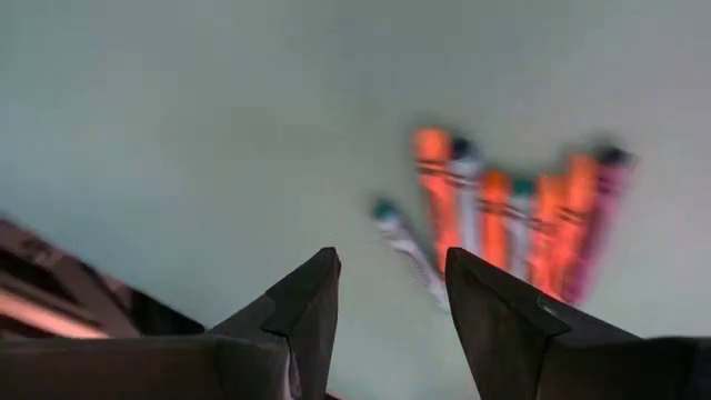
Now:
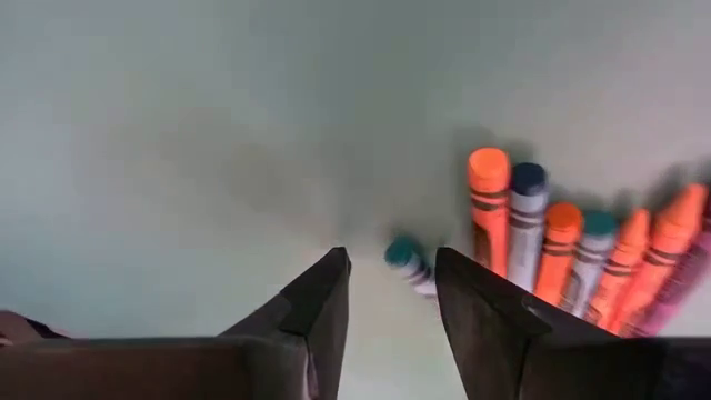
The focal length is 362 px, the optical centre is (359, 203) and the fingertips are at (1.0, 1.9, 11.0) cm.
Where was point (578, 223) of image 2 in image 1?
[505, 187]
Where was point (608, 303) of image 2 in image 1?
[537, 256]
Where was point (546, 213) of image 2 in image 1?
[480, 178]
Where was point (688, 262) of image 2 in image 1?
[594, 221]
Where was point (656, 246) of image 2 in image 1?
[566, 206]
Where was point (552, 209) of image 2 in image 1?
[486, 175]
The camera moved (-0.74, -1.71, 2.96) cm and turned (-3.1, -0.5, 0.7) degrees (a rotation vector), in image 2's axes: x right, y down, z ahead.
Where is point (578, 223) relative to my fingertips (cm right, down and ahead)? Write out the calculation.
Same point in image 1: (505, 187)
Lens distortion: small
Corrected for the turn = (505, 187) rotated by (3.1, 0.5, -0.7) degrees = (509, 165)
Disparity in x = 509 - 578 = -69 px
Pixels from centre = 509 - 359 = 150 px
Depth = (focal length · move right - pixels from centre · move ahead) / disparity = (362 · (-0.74) - 150 · 2.96) / (-69) = (-267.88 - 444) / (-69) = -711.88 / (-69) = 10.3 cm
Right of the camera = (x - centre x) · depth / focal length = (578 - 359) · 10.3 / 362 = 6.2 cm
Down from the camera = (y - centre y) · depth / focal length = (223 - 203) · 10.3 / 362 = 0.6 cm
Offset = (right, down, depth) - fingertips = (6.2, 0.6, 10.3) - (1.0, 1.9, 11.0) = (5.2, -1.3, -0.7) cm
Is that point where the fingertips would close? no
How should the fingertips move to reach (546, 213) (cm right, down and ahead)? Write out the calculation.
Same point in image 1: (480, 178)
Lens distortion: small
Corrected for the turn = (480, 178) rotated by (3.1, 0.5, -0.7) degrees = (484, 157)
Disparity in x = 484 - 546 = -62 px
Pixels from centre = 484 - 359 = 125 px
Depth = (focal length · move right - pixels from centre · move ahead) / disparity = (362 · (-0.74) - 125 · 2.96) / (-62) = (-267.88 - 370) / (-62) = -637.88 / (-62) = 10.3 cm
Right of the camera = (x - centre x) · depth / focal length = (546 - 359) · 10.3 / 362 = 5.3 cm
Down from the camera = (y - centre y) · depth / focal length = (213 - 203) · 10.3 / 362 = 0.3 cm
Offset = (right, down, depth) - fingertips = (5.3, 0.3, 10.3) - (1.0, 1.9, 11.0) = (4.3, -1.6, -0.7) cm
Is that point where the fingertips would close? maybe
